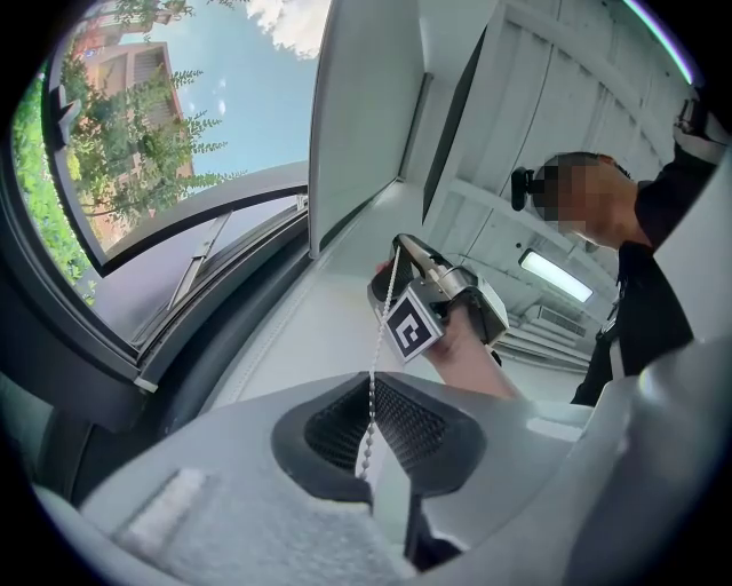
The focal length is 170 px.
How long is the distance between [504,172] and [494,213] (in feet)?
1.219

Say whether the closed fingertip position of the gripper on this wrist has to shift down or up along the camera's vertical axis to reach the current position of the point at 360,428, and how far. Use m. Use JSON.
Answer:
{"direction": "down", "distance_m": 0.027}

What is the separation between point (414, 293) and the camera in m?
0.147

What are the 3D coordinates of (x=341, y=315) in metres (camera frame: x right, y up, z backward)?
(-0.040, -0.040, -0.281)

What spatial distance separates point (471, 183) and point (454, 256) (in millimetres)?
737

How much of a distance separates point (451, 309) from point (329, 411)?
0.157 m

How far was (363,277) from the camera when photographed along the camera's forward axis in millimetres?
353

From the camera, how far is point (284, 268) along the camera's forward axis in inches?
11.02

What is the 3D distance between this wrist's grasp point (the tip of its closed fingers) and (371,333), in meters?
0.157

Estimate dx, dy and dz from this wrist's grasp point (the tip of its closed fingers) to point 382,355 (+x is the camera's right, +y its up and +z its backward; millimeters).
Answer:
(16, -40, -133)

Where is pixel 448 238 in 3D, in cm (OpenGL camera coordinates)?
(81.6, 51.9, -156.8)

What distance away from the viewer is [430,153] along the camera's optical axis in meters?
0.943

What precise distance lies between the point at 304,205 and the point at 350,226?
0.147 metres

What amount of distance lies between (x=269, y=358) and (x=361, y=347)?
132mm

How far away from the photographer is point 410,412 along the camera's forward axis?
2.73 inches

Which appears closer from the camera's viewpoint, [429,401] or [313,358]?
[429,401]

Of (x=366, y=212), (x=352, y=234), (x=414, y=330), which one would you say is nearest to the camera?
(x=414, y=330)

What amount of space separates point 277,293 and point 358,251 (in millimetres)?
221

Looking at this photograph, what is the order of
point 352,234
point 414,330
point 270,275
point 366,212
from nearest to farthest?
point 414,330
point 270,275
point 352,234
point 366,212

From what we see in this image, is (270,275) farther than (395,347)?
Yes

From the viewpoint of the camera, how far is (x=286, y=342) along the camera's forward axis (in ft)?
0.763

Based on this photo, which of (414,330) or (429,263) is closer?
(414,330)

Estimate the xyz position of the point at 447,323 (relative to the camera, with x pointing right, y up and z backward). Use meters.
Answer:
(0.088, -0.035, -0.175)

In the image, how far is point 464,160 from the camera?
106.6cm

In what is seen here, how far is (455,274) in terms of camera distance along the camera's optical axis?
171mm

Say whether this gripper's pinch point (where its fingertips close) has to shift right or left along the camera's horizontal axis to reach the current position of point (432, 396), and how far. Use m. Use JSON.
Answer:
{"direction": "right", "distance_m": 0.023}

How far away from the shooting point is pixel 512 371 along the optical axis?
1800 millimetres
